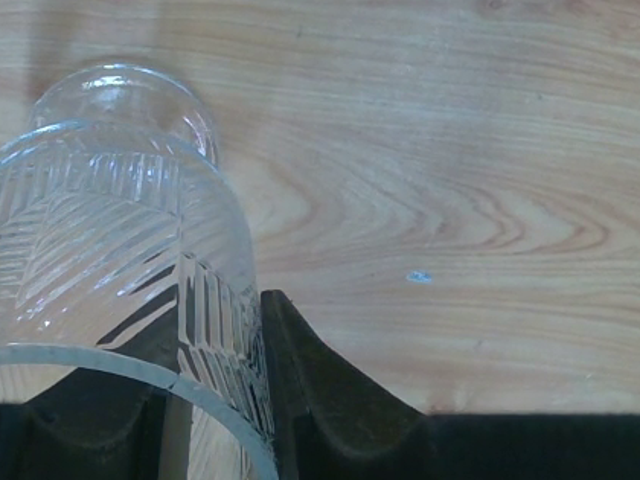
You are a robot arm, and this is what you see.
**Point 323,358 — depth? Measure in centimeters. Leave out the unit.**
9.8

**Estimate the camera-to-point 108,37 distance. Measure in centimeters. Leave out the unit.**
16.7

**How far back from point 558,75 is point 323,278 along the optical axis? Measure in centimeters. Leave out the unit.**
3.5

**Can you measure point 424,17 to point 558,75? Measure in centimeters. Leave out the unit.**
4.4

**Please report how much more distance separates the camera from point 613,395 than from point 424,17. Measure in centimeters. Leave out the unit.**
11.1

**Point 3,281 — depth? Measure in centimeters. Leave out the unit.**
9.3

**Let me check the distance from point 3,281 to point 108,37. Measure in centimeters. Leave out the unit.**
9.6

